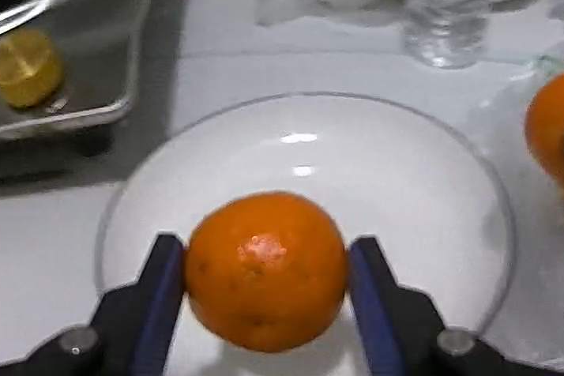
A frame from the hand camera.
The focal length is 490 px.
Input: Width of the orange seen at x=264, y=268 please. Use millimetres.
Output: 40 millimetres
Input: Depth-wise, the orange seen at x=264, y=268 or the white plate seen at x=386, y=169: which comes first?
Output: The orange
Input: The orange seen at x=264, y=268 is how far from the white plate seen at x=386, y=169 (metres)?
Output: 0.150 metres
